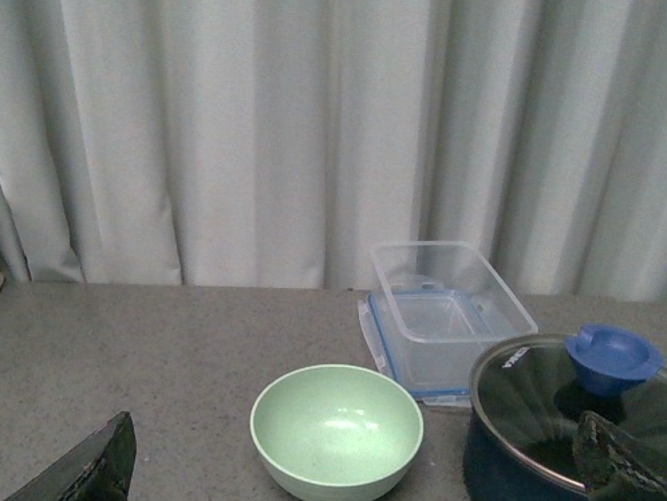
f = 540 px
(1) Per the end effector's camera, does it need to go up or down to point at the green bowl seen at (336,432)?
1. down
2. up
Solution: 1
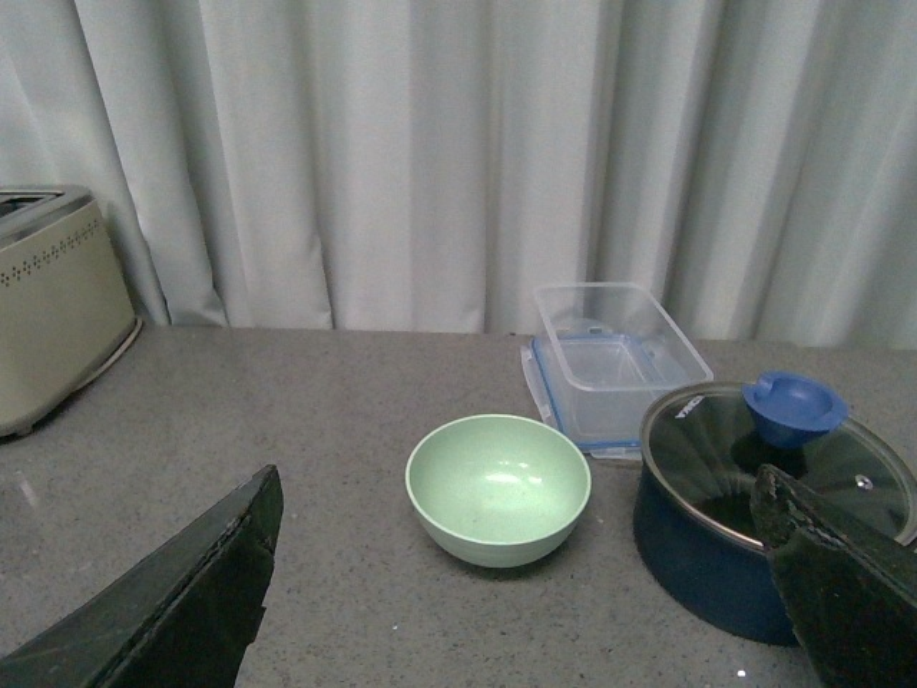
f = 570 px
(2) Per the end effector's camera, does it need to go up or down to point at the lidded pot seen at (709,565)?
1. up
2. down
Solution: 2
